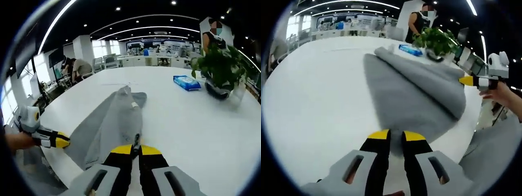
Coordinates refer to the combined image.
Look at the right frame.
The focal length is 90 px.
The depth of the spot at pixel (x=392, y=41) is 81.5 cm.
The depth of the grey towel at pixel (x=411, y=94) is 19.5 cm.
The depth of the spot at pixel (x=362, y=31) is 208.0 cm.
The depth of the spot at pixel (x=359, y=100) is 15.8 cm.
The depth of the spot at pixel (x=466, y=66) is 379.7 cm.
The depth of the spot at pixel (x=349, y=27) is 189.6 cm.
